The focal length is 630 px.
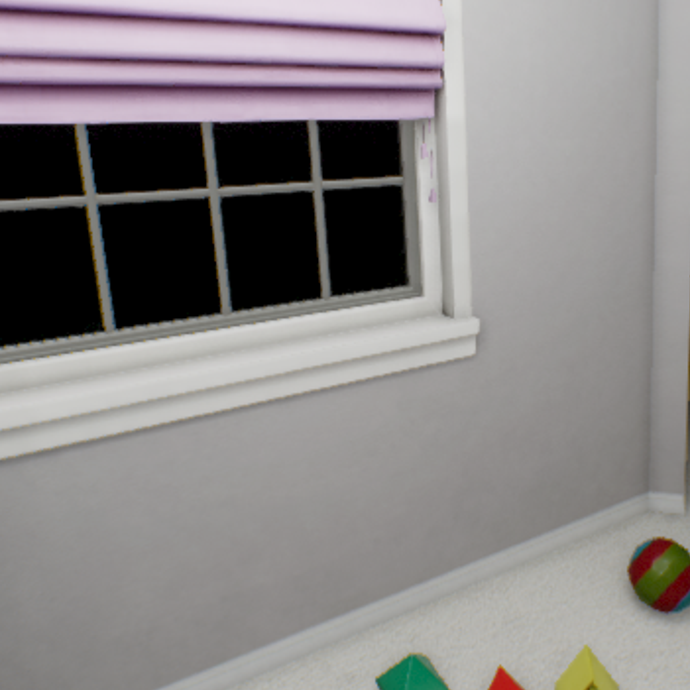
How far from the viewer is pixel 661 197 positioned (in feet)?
6.22

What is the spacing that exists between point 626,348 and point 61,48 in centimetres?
177

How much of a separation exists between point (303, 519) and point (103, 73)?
116cm

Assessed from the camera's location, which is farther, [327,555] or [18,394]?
[327,555]

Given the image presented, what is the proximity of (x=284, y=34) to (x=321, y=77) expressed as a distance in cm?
12

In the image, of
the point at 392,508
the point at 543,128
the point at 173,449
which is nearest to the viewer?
the point at 173,449

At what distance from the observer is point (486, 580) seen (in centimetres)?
203

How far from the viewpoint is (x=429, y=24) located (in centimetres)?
148

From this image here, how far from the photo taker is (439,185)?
5.58 feet

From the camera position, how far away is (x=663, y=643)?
169 cm

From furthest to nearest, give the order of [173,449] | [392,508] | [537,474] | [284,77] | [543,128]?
[537,474]
[392,508]
[543,128]
[173,449]
[284,77]

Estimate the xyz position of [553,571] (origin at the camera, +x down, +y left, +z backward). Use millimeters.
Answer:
(711, -680, -2023)

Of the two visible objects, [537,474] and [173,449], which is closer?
[173,449]

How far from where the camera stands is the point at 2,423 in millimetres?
1425

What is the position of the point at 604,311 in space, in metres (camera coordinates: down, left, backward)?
(-0.11, -0.86, -1.95)

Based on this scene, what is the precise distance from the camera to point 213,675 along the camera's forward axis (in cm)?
179

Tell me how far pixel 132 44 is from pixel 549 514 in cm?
178

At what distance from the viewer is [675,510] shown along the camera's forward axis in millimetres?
2200

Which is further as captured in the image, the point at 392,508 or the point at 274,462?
the point at 392,508

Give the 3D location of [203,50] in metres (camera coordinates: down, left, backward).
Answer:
(-0.64, 0.29, -1.35)

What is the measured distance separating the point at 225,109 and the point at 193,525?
99 cm

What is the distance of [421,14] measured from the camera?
1.47 metres

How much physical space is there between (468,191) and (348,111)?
1.28 feet
